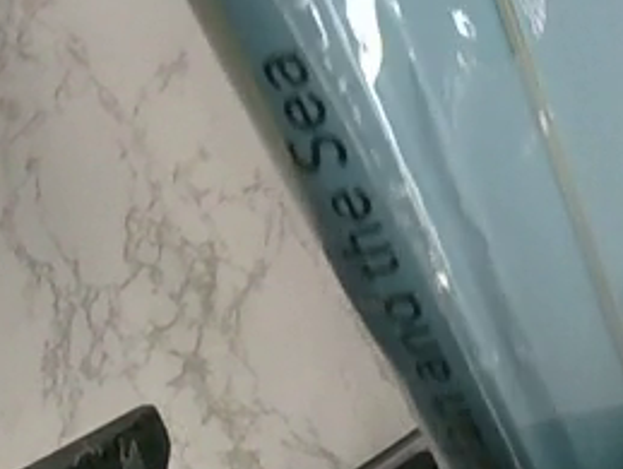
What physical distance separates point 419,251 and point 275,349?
55.5cm

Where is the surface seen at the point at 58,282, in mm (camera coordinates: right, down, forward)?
(-132, 27, 526)

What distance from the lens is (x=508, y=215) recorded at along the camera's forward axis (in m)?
0.103

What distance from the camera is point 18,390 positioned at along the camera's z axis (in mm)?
495

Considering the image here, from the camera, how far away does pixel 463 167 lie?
0.317 ft

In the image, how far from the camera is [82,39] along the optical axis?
1.869 ft

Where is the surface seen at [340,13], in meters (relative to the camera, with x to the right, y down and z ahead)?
(0.003, -0.019, 0.085)

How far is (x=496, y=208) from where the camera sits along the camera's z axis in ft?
0.332

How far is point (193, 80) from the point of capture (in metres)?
0.631

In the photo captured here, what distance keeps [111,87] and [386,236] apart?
50.9cm

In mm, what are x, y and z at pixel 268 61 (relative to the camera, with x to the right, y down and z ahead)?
(-3, -15, 84)

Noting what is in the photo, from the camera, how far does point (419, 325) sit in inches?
3.71

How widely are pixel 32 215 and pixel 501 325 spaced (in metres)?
0.453

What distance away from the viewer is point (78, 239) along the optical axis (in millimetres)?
541

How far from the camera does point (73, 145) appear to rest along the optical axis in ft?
1.808

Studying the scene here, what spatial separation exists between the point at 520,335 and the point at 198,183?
0.524m
